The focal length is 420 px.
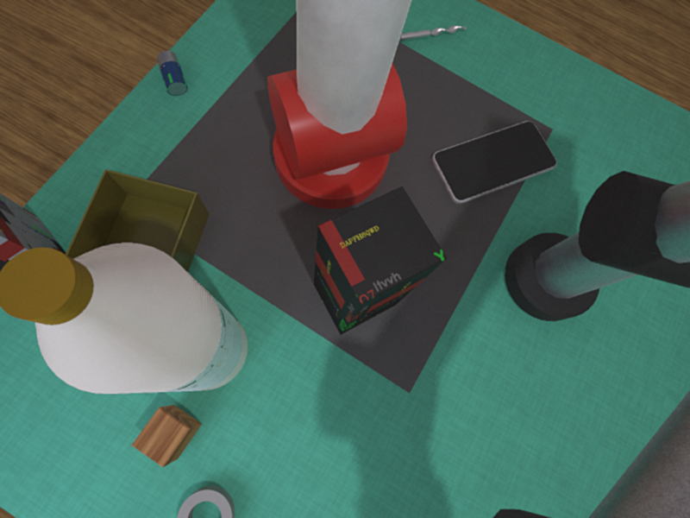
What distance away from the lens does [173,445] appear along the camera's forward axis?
1.283 feet

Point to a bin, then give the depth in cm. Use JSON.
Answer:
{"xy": [141, 217], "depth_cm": 49.9}

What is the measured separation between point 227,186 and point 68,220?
186 mm

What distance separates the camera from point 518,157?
22.20 inches

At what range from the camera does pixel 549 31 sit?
1.544m

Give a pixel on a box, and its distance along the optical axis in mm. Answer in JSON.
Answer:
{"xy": [373, 258], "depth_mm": 310}

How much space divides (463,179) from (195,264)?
0.351m

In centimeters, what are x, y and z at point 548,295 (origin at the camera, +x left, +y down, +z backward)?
(-23.4, 4.2, -48.3)

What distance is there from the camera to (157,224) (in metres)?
0.499

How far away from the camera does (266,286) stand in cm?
49.2

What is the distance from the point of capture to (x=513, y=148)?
0.567 m

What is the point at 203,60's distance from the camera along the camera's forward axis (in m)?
0.575

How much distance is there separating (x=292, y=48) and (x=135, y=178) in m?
0.293

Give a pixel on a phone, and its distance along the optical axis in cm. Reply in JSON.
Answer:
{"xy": [493, 161], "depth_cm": 55.9}

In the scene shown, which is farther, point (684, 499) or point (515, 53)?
point (515, 53)

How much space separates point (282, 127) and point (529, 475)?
461 mm

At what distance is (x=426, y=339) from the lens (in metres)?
0.490

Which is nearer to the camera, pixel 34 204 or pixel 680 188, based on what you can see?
pixel 680 188

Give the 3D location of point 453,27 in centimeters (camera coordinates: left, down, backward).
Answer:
(-15.9, -34.0, -61.9)
